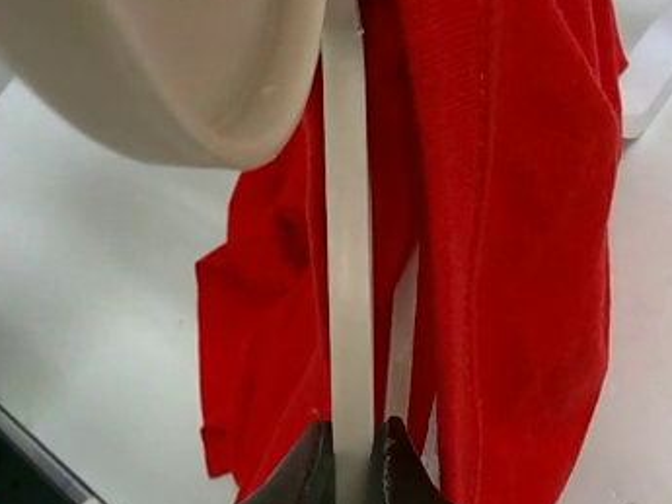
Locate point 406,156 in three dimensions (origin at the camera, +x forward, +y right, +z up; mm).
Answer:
(145, 13, 18)

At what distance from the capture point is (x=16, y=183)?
0.648 m

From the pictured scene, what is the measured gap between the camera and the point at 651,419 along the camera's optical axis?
1.195 feet

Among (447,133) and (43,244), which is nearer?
(447,133)

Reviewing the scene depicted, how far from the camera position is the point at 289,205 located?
47.3cm

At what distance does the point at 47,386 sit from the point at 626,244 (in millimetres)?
386

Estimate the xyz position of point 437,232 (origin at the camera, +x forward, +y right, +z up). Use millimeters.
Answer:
(144, 19, 3)

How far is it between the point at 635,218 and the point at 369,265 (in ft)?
1.091

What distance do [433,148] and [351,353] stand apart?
0.038 metres

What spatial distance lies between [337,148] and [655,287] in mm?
317

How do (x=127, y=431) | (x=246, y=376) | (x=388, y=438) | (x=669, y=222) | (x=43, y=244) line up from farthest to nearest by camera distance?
1. (x=43, y=244)
2. (x=127, y=431)
3. (x=246, y=376)
4. (x=669, y=222)
5. (x=388, y=438)

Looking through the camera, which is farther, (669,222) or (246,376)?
(246,376)

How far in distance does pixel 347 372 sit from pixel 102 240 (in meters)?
0.482

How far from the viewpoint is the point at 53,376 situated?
53.3cm

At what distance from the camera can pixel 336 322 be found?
12.8 cm

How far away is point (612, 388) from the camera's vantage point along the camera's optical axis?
0.379 m

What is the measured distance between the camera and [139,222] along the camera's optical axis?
22.44 inches

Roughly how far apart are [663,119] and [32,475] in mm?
446

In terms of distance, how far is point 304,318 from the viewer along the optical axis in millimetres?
439

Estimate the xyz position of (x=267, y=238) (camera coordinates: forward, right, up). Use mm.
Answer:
(476, -41, 8)

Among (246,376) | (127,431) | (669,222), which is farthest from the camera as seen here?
(127,431)

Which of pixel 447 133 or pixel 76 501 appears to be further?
pixel 76 501

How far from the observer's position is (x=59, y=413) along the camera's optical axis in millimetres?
515
